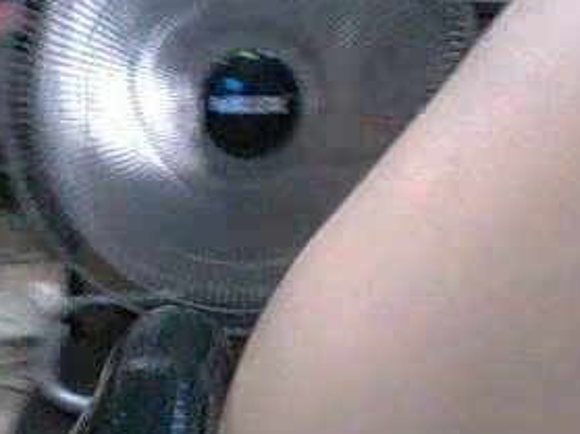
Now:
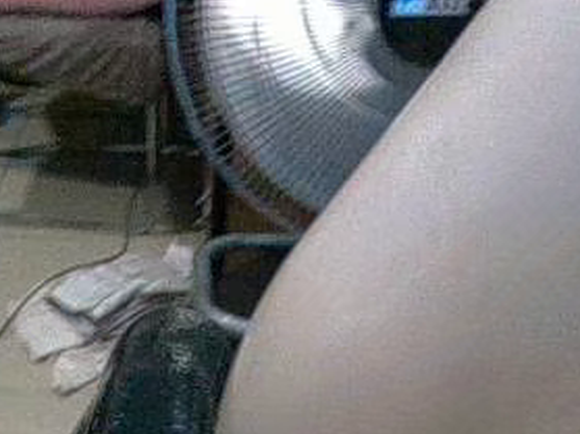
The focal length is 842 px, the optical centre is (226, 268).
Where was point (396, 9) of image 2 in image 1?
[215, 102]
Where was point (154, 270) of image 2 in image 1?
[22, 314]
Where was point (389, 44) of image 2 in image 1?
[209, 134]
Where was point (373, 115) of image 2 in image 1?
[203, 201]
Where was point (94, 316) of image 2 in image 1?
out of view
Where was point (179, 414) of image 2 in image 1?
on the gripper
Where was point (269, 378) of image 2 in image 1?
on the gripper
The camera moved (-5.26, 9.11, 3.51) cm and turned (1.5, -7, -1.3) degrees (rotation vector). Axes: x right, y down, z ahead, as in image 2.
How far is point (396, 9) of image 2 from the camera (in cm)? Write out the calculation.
Same point in image 1: (215, 102)
Lens distortion: small
With the camera's turn undone = (215, 102) rotated by (-1.5, 7, 1.3) degrees = (322, 125)
Parallax in y = 125 - 9 = 116 px
Pixels from centre = 125 - 268 = -143 px
Depth = (focal length * move down - pixels from centre * move ahead) / parallax = (842 * 9.11 - (-143) * 3.51) / 116 = (7670.62 - (-501.93)) / 116 = 8172.55 / 116 = 70.5 cm
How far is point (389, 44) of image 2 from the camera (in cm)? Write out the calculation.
Same point in image 1: (209, 134)
Lens distortion: small
With the camera's turn undone = (209, 134) rotated by (-1.5, 7, 1.3) degrees = (315, 157)
Parallax in y = 157 - 44 = 113 px
Pixels from centre = 157 - 268 = -111 px
Depth = (focal length * move down - pixels from centre * move ahead) / parallax = (842 * 9.11 - (-111) * 3.51) / 113 = (7670.62 - (-389.61)) / 113 = 8060.23 / 113 = 71.3 cm
